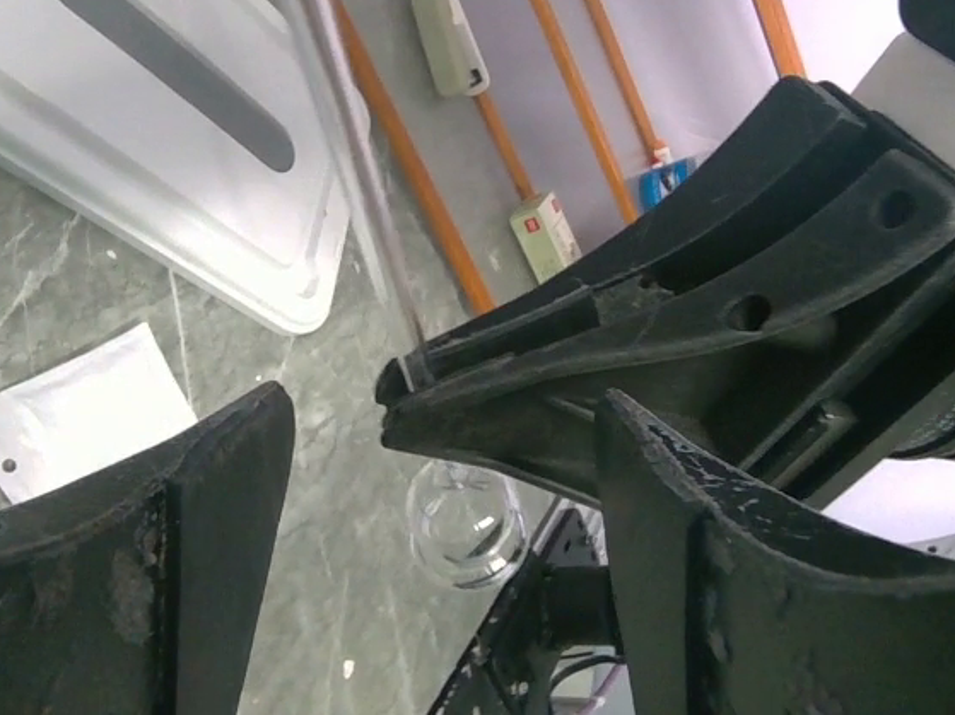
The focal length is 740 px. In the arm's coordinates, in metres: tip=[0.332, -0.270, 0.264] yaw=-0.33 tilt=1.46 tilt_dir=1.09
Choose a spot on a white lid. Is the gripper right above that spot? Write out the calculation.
White lid: at (48, 19)
Going straight down, the gripper lands at: (397, 408)
Gap right in the picture ≈ -0.032 m
Gap up in the picture ≈ 0.242 m
Picture right, in the arm's axes = (cos(yaw), sin(yaw)) = (cos(-0.33), sin(-0.33)) = (0.946, -0.324)
Picture up, in the arm's axes = (-sin(yaw), cos(yaw)) = (0.324, 0.946)
Move = gap right * picture right + gap up * picture up = -0.032 * (0.946, -0.324) + 0.242 * (0.324, 0.946) = (0.048, 0.239) m
Goal = tip + move = (0.332, -0.270) + (0.048, 0.239) = (0.380, -0.031) m
Distance to move = sqrt(0.048^2 + 0.239^2) = 0.244 m
Lined up (within 0.02 m)? 0.244 >= 0.02, so no
